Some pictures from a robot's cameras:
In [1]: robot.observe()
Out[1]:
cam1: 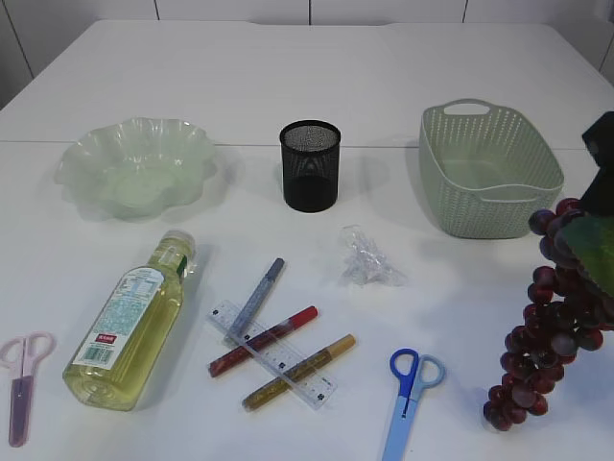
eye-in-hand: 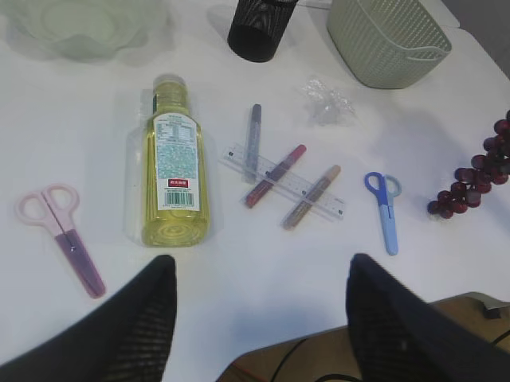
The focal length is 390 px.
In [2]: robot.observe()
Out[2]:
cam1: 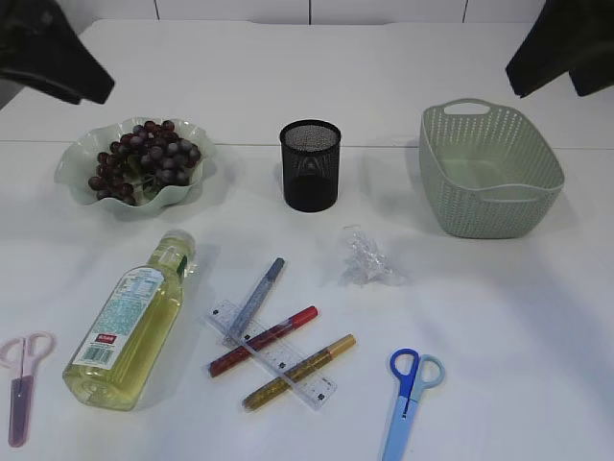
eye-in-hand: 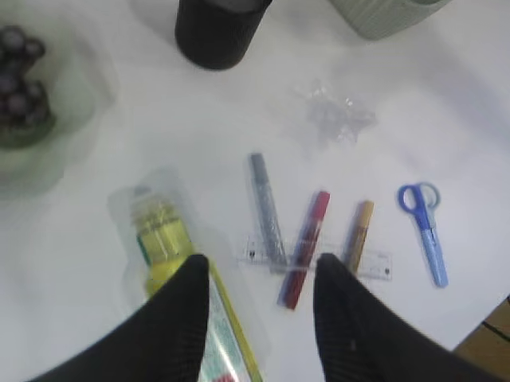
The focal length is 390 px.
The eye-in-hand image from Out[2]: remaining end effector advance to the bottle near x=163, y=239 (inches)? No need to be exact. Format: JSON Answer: {"estimate_in": 7}
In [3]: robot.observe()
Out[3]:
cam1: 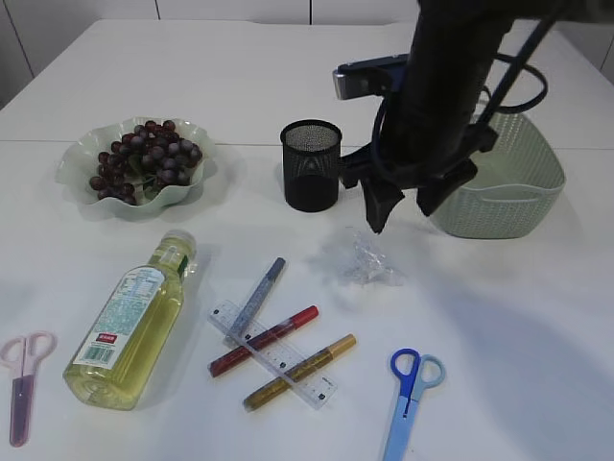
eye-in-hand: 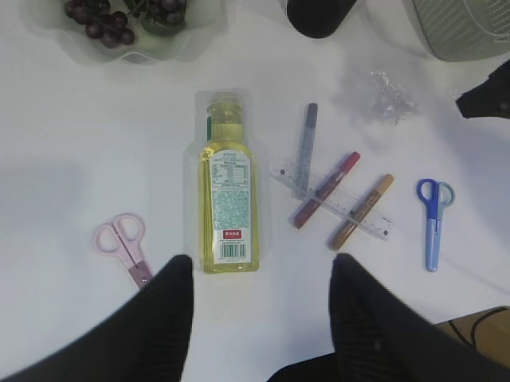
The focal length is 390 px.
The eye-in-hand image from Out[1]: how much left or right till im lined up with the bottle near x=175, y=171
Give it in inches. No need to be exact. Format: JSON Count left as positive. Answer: {"left_in": 3}
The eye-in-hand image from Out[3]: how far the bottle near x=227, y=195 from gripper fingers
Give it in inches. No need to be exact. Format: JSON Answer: {"estimate_in": 11}
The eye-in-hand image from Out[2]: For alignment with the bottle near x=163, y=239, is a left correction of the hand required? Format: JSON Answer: {"estimate": true}
